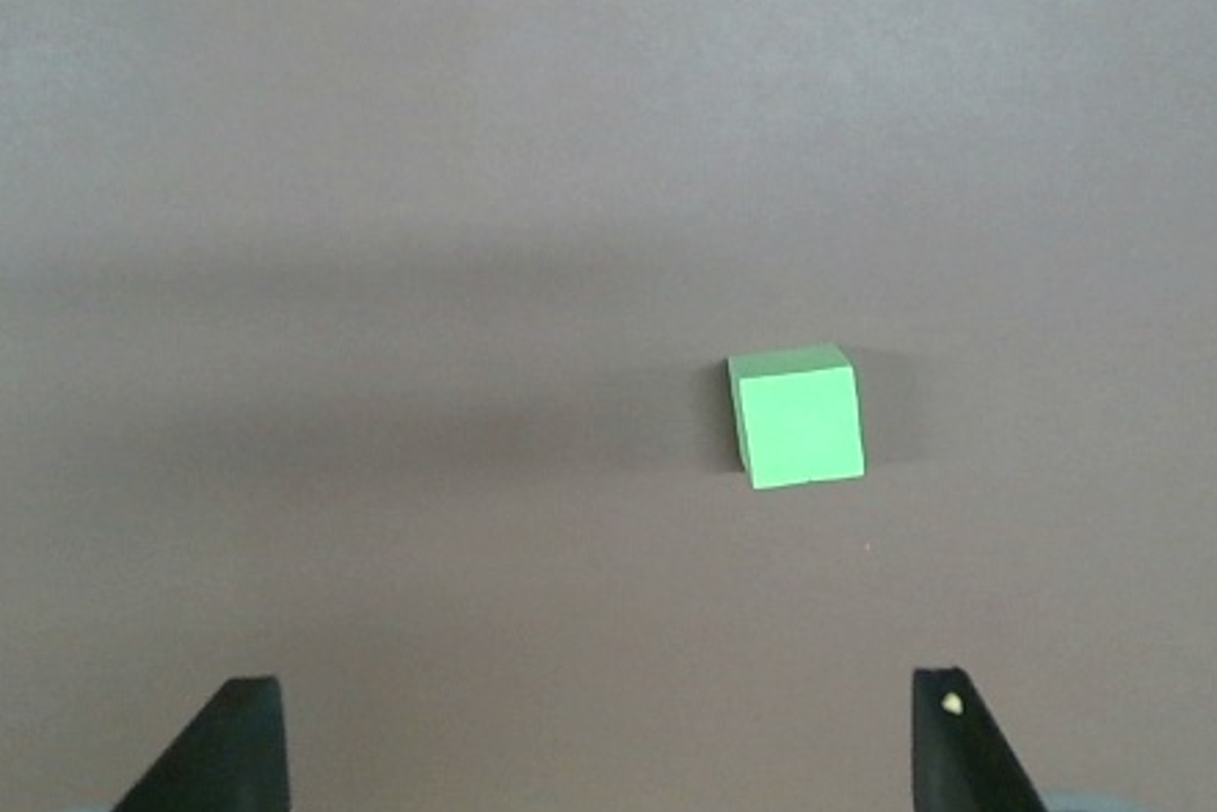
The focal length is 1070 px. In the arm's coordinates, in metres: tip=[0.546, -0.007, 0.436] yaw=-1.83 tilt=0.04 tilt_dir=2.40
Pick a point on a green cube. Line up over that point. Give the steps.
Green cube: at (796, 404)
Where the gripper would land: (660, 284)
Gap right in the image ≈ 0.070 m
Gap up in the image ≈ -0.056 m
Image right, in the arm's axes = (cos(yaw), sin(yaw)) = (cos(-1.83), sin(-1.83)) = (-0.256, -0.967)
Image up, in the arm's axes = (-sin(yaw), cos(yaw)) = (0.967, -0.256)
Move = gap right × image right + gap up × image up = 0.070 × (-0.256, -0.967) + (-0.056) × (0.967, -0.256) = (-0.072, -0.053) m
Goal = tip + move = (0.546, -0.007) + (-0.072, -0.053) = (0.474, -0.060) m
Distance to move = √((-0.072)² + (-0.053)²) = 0.089 m
Lined up before the move (within 0.02 m)? 0.089 ≥ 0.02, so no
